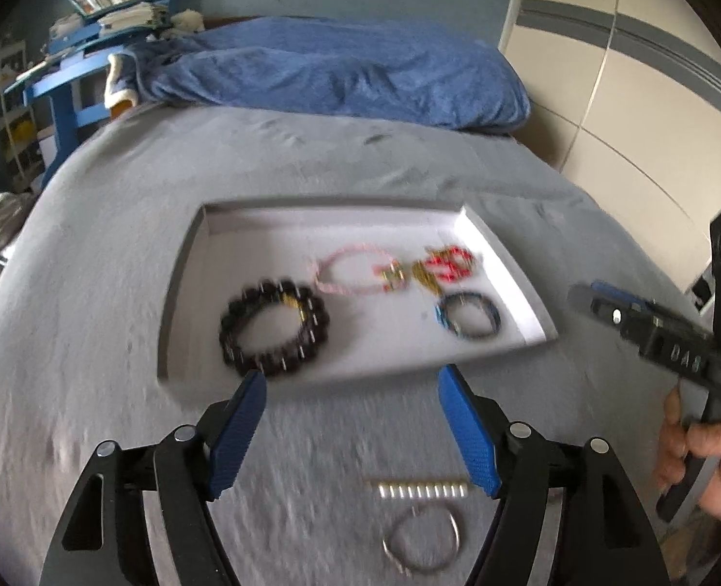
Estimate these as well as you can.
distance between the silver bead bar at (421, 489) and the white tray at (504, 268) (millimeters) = 218
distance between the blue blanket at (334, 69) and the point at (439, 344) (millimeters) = 838
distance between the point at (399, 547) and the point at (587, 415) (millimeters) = 200
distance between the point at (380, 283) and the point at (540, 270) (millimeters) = 225
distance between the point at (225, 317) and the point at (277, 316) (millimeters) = 40
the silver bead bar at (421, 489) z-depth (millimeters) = 147
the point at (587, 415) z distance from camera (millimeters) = 194
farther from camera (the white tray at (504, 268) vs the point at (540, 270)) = point at (540, 270)
